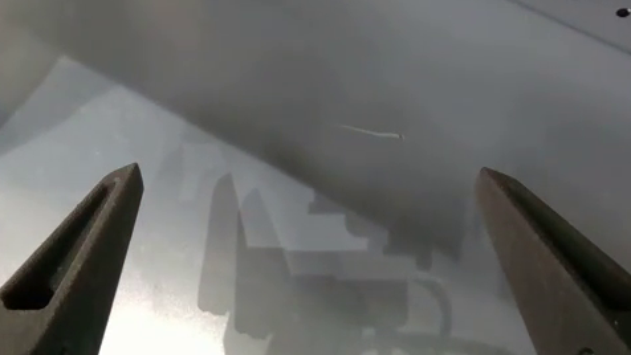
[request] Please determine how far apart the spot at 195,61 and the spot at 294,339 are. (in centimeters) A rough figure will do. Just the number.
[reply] 16
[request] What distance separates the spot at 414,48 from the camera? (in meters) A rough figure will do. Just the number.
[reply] 0.25
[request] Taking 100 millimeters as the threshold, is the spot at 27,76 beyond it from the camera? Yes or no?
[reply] yes
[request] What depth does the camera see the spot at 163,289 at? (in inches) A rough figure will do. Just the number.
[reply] 8
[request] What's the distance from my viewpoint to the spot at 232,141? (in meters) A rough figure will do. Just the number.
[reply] 0.23
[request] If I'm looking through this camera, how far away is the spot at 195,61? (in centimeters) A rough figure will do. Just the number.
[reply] 24
